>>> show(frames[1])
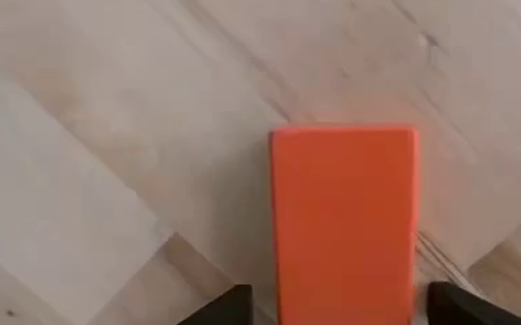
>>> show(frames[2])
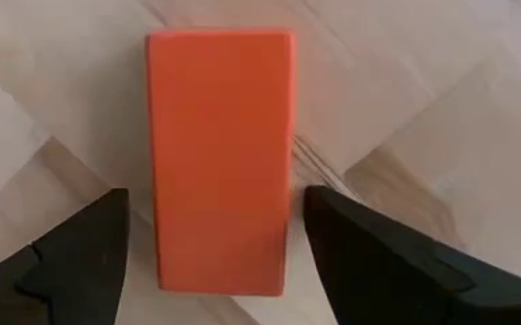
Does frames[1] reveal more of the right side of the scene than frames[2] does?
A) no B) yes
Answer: A
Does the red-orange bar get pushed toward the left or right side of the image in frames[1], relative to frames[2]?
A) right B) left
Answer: A
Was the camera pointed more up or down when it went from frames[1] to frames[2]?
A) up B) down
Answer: B
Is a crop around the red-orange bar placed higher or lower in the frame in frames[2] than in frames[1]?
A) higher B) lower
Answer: A
